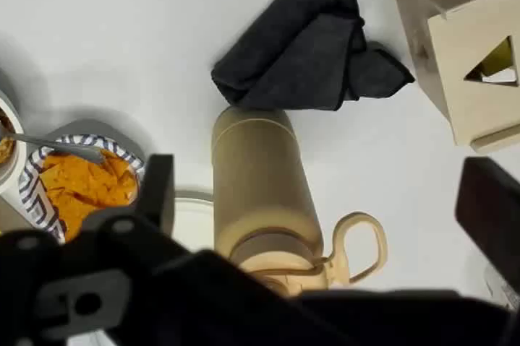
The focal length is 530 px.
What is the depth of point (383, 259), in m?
0.54
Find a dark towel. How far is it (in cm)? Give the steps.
Position in the image: (301, 63)
Endpoints: (213, 78), (363, 22)
Apparent size = sqrt((363 - 213)**2 + (78 - 22)**2) = 160 px
Actual size ~ 16.0 cm
Depth = focal length * actual size / apparent size = 530 * 16.0 / 160 = 53.0 cm
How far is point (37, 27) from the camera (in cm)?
54.8
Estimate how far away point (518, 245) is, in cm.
13.0
